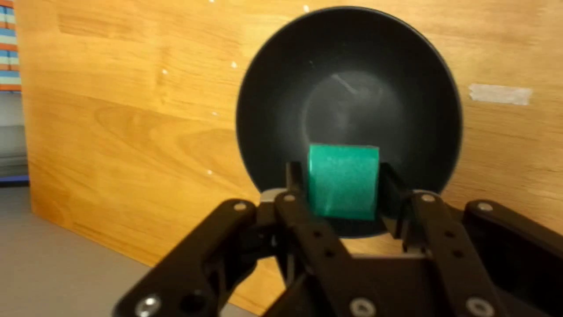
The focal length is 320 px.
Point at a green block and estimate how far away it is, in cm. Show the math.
Position in the image: (344, 181)
Opposite edges: (342, 218), (343, 145)
Apparent size = √((343 − 342)² + (218 − 145)²) = 73 px
Physical size ≈ 3.4 cm
Depth = focal length × physical size / apparent size = 320 × 3.4 / 73 = 14.9 cm
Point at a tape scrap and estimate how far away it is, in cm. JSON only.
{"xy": [500, 94], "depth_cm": 24.6}
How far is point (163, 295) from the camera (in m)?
0.078
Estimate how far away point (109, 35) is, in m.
0.403
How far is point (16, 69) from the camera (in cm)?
58.8
